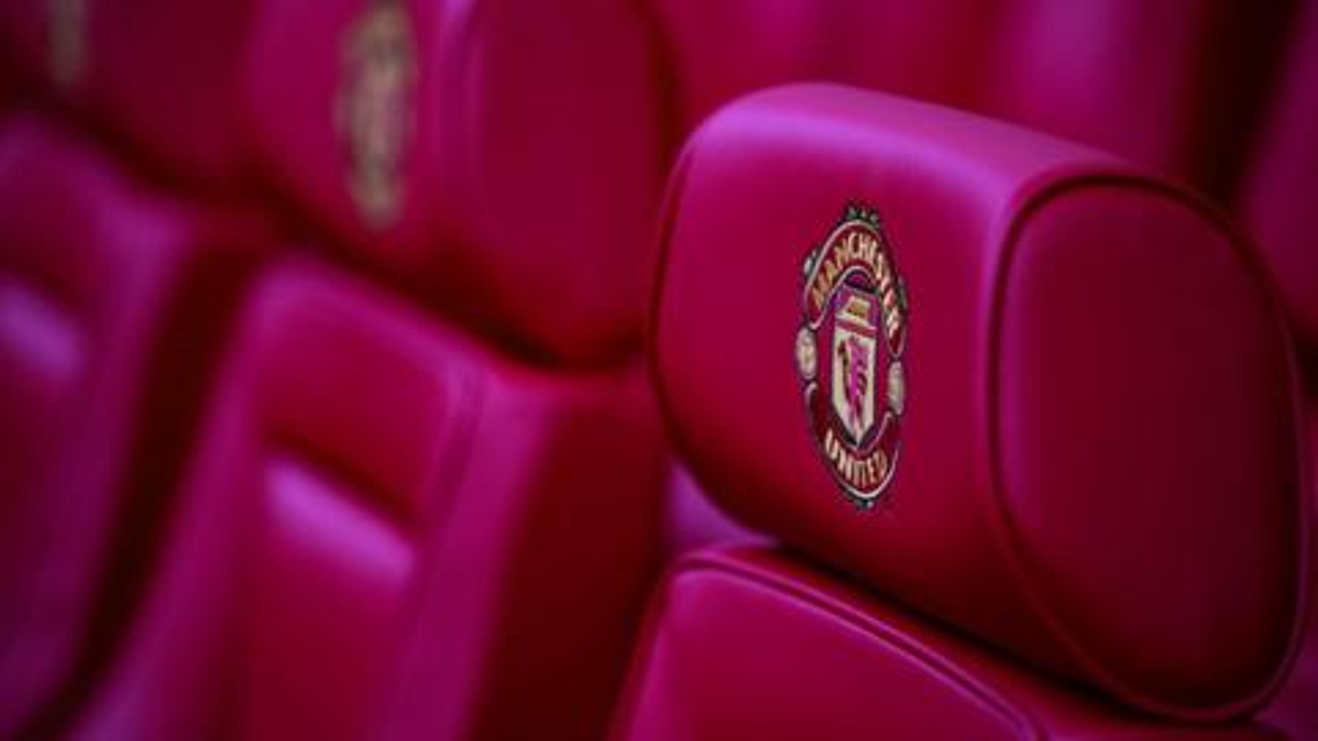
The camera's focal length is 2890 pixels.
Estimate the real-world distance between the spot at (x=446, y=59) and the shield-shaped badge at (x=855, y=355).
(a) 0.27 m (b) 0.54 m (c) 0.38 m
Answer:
c
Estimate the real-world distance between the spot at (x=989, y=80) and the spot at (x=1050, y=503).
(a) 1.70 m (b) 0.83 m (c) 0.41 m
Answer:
c
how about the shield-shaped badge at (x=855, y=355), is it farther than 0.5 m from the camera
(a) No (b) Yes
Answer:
b
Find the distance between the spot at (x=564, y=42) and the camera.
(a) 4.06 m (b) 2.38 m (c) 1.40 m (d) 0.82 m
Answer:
c
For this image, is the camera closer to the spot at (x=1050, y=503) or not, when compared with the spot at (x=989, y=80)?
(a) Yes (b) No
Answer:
a
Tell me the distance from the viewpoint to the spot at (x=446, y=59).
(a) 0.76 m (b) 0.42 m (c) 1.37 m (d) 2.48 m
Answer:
c
